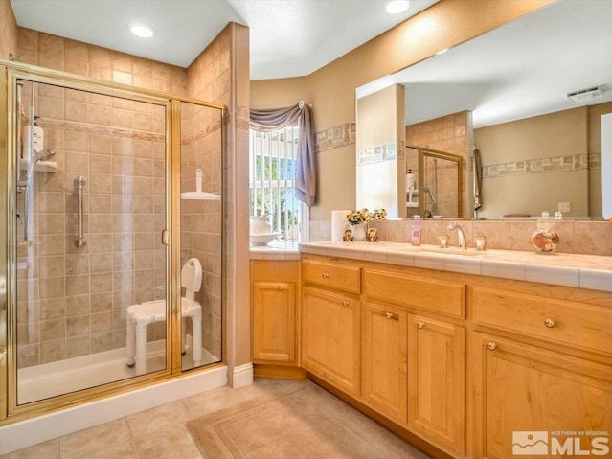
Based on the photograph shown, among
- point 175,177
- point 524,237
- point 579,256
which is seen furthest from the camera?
point 175,177

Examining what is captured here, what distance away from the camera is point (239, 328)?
2249mm

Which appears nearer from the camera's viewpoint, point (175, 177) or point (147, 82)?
point (175, 177)

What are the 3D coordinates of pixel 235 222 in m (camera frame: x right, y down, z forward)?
(-0.49, -0.05, 2.22)

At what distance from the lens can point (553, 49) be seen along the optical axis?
1.59m

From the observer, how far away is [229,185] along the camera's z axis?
7.37 feet

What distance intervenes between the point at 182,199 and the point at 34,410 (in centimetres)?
138

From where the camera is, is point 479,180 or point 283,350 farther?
point 283,350

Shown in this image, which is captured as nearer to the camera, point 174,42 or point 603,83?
point 603,83

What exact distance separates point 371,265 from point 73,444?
1.79 m

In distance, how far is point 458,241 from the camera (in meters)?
1.93

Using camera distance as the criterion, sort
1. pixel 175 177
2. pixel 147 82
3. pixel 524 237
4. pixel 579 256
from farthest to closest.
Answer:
pixel 147 82
pixel 175 177
pixel 524 237
pixel 579 256

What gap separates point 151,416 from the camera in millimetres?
1888

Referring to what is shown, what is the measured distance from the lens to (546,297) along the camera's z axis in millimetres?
1107

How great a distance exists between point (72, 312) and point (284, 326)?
1624mm

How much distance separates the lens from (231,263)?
2.23 meters

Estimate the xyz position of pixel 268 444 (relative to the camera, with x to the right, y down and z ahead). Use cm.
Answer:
(-19, 109, 164)

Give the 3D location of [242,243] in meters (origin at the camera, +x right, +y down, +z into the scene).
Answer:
(-0.44, 0.10, 2.25)

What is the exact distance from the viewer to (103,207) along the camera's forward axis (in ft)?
8.15

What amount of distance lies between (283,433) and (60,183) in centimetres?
229

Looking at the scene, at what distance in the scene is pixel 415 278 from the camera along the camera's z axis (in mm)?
1511

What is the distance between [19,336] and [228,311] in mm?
1151

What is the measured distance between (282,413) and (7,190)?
6.26 ft
